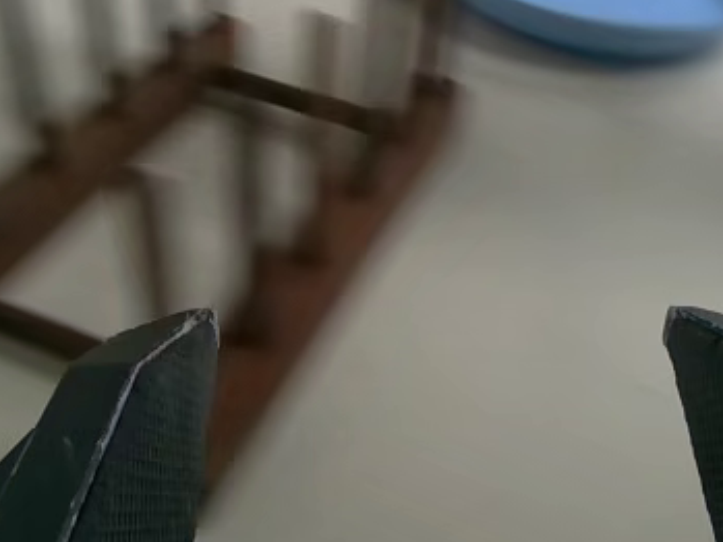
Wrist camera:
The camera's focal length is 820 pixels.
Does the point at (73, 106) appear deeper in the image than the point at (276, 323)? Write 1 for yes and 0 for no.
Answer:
1
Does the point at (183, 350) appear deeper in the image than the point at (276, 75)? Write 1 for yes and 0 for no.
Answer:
0
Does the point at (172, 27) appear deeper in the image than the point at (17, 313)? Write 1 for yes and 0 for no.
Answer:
1
